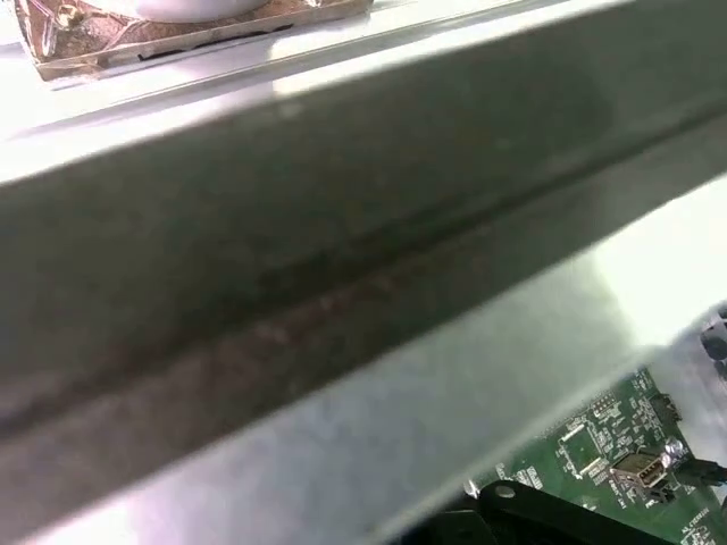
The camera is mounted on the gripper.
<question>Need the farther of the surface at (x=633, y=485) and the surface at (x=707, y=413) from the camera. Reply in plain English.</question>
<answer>The surface at (x=707, y=413), I'd say.</answer>
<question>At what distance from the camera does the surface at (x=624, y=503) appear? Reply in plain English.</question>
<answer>Somewhere near 186 millimeters.</answer>
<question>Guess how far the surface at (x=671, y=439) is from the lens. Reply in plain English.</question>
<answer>Depth: 198 millimeters.</answer>
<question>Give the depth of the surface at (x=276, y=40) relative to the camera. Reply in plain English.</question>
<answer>I'd estimate 216 millimeters.</answer>
